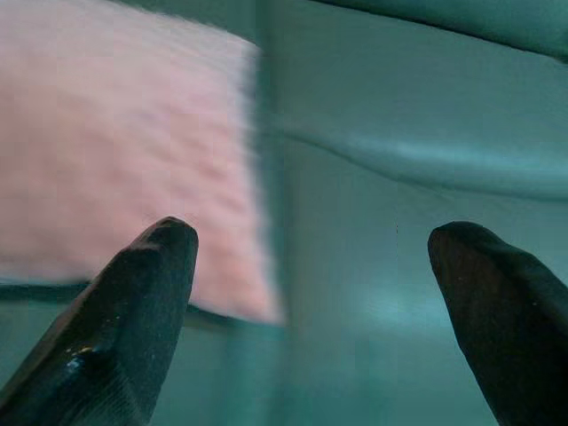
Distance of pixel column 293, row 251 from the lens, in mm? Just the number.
281
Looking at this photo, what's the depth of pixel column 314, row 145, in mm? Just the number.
383
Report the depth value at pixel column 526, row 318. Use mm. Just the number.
64
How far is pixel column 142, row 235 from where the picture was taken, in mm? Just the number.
90
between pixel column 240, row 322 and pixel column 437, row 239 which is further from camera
pixel column 240, row 322
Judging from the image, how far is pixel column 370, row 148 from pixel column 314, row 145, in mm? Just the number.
73
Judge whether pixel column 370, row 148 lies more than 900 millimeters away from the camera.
No
